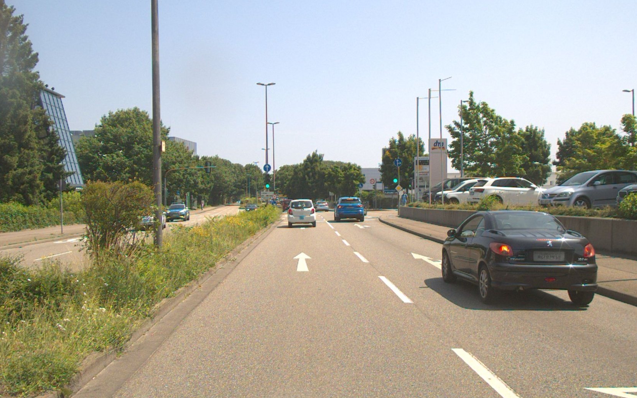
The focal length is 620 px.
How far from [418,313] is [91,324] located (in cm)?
470

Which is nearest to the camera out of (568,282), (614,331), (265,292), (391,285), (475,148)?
(614,331)

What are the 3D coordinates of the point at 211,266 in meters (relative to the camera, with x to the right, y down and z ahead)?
(-2.29, 1.38, 13.25)

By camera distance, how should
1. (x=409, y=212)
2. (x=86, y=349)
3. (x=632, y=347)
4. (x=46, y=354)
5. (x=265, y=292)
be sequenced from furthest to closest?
(x=409, y=212), (x=265, y=292), (x=632, y=347), (x=86, y=349), (x=46, y=354)

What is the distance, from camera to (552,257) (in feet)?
28.3

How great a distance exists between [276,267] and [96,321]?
866 centimetres

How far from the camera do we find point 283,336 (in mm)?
7019

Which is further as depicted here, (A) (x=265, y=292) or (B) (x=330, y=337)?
(A) (x=265, y=292)

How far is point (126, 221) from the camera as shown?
950 cm

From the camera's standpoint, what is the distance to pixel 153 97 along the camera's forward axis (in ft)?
38.9

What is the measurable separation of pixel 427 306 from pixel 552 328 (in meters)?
1.93

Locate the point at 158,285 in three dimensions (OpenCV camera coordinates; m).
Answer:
(-2.08, 1.07, 7.98)

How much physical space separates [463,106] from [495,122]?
302 cm

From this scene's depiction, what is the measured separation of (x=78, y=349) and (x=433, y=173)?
43.6 meters

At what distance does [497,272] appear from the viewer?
29.7 ft

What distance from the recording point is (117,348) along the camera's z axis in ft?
16.6

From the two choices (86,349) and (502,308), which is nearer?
(86,349)

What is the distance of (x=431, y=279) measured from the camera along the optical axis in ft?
40.1

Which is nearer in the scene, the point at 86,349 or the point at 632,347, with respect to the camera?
the point at 86,349

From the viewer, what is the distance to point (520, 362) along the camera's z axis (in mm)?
6041

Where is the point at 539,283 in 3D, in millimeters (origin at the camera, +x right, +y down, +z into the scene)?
(3082, 1118, 8683)

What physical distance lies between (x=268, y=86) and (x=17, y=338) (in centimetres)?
4470

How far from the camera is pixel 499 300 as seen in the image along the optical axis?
884 cm
